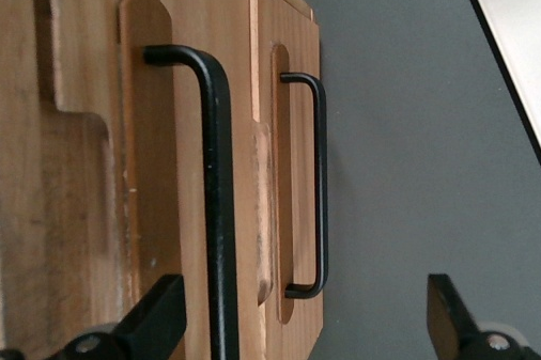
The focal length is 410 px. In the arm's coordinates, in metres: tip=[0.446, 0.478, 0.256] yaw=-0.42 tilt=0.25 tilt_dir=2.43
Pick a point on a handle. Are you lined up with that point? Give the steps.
Handle: pixel (214, 92)
Going straight down, the gripper lands at: (384, 176)
Gap right in the picture ≈ -0.031 m
Gap up in the picture ≈ 0.073 m
Picture right, in the arm's axes = (cos(yaw), sin(yaw)) = (cos(-0.42), sin(-0.42)) = (0.913, -0.408)
Picture up, in the arm's axes = (-sin(yaw), cos(yaw)) = (0.408, 0.913)
Move = gap right × picture right + gap up × picture up = -0.031 × (0.913, -0.408) + 0.073 × (0.408, 0.913) = (0.001, 0.079) m
New position = tip + move = (0.446, 0.478) + (0.001, 0.079) = (0.447, 0.557) m
Distance to move = √(0.001² + 0.079²) = 0.079 m
Lined up (within 0.02 m)? 0.079 ≥ 0.02, so no
